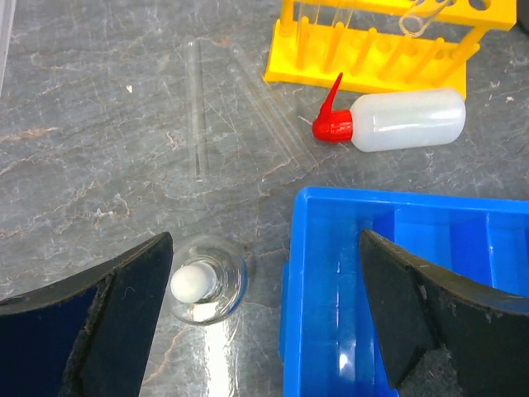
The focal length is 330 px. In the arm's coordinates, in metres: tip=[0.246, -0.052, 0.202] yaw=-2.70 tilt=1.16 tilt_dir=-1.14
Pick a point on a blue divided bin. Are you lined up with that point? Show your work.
Blue divided bin: pixel (476, 237)
Spot straight below the gripper: (264, 268)
Offset right in the image ≈ 0.196 m
Offset up in the image ≈ 0.024 m
Image right, in the arm's axes = (cos(yaw), sin(yaw)) = (cos(-2.70), sin(-2.70)) = (-0.904, -0.427)
Image up, in the arm's axes = (-sin(yaw), cos(yaw)) = (0.427, -0.904)
Move = offset right × image right + offset up × image up = 0.196 × (-0.904, -0.427) + 0.024 × (0.427, -0.904) = (-0.167, -0.105) m
Target = tip + move = (0.246, -0.052) + (-0.167, -0.105) = (0.079, -0.157) m
Distance to move = √((-0.167)² + (-0.105)²) = 0.197 m
Lined up (within 0.02 m)? 0.197 ≥ 0.02, so no
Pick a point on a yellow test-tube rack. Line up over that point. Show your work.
Yellow test-tube rack: pixel (311, 66)
Spot straight below the gripper: (264, 268)
Offset right in the image ≈ 0.054 m
Offset up in the image ≈ 0.228 m
Image right, in the arm's axes = (cos(yaw), sin(yaw)) = (cos(-2.70), sin(-2.70)) = (-0.904, -0.427)
Image up, in the arm's axes = (-sin(yaw), cos(yaw)) = (0.427, -0.904)
Move = offset right × image right + offset up × image up = 0.054 × (-0.904, -0.427) + 0.228 × (0.427, -0.904) = (0.049, -0.229) m
Target = tip + move = (0.246, -0.052) + (0.049, -0.229) = (0.295, -0.281) m
Distance to move = √(0.049² + (-0.229)²) = 0.234 m
Lined up already (within 0.02 m)? 0.234 ≥ 0.02, so no
